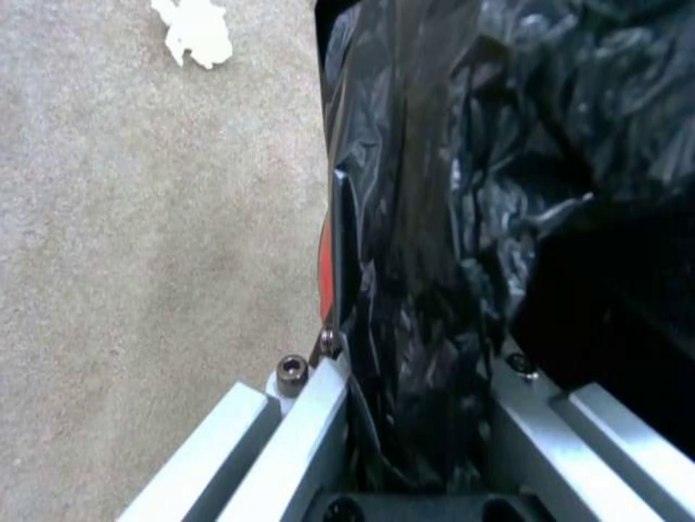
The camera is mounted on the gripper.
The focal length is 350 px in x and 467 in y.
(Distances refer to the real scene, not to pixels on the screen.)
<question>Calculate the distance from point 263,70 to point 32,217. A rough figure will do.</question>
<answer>~30 cm.</answer>
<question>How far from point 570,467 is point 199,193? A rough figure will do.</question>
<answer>~41 cm.</answer>
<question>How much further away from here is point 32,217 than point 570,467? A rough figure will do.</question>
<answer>~26 cm.</answer>
